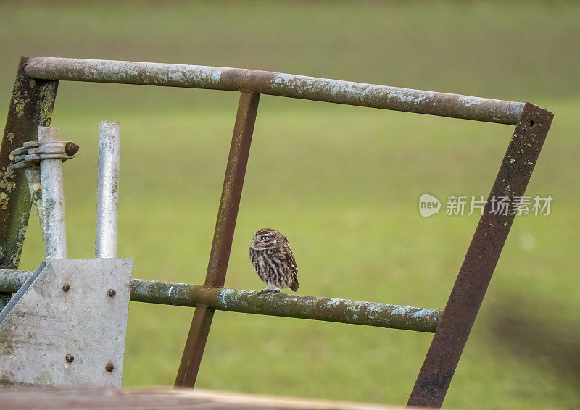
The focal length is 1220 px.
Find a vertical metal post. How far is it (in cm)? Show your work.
Position in the image: (221, 234)
Edges: (186, 386), (254, 93)
Apparent span = √((254 - 186)² + (386 - 93)²) = 301 px
Real span ≈ 91.5 cm
Depth = focal length × real span / apparent span = 1220 × 91.5 / 301 = 370.9 cm
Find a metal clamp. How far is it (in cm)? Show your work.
Position in the image: (43, 152)
Edges: (11, 156), (78, 147)
Apparent span = √((78 - 11)² + (156 - 147)²) = 68 px
Real span ≈ 19.9 cm
Depth = focal length × real span / apparent span = 1220 × 19.9 / 68 = 357.0 cm
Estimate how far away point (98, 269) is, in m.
3.357
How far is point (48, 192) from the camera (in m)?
3.560
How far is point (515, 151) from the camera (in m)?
3.178
